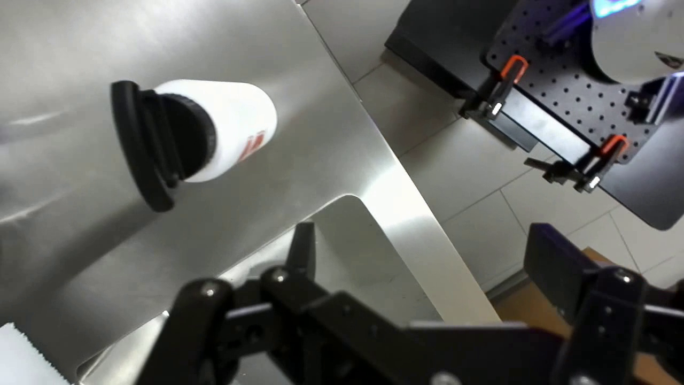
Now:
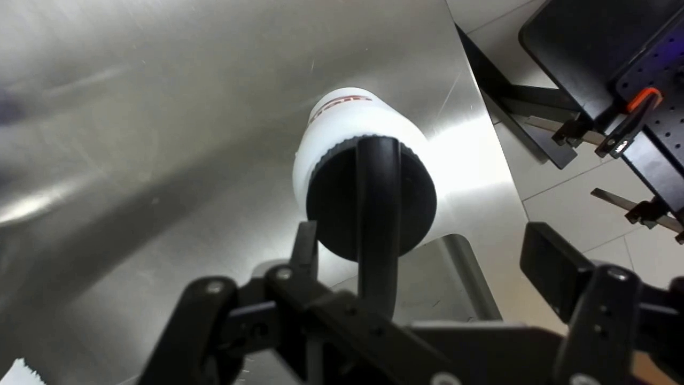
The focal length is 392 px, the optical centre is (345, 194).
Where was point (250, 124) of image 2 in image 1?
hidden
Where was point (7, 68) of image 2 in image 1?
out of view
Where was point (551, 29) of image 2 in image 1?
[421, 19]
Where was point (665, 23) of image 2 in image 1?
[519, 1]
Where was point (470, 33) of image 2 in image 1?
hidden
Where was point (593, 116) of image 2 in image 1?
[475, 88]
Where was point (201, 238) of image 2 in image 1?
[143, 222]
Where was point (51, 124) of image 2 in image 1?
[17, 143]
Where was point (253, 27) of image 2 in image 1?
[156, 48]
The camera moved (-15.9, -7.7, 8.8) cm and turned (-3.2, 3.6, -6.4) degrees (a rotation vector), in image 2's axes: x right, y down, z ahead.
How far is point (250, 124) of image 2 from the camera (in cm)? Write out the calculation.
Same point in image 1: hidden, so can't triangulate
Estimated depth: about 42.2 cm
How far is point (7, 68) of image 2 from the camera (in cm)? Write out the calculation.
Same point in image 1: out of view, so can't triangulate
Estimated depth: about 39.8 cm
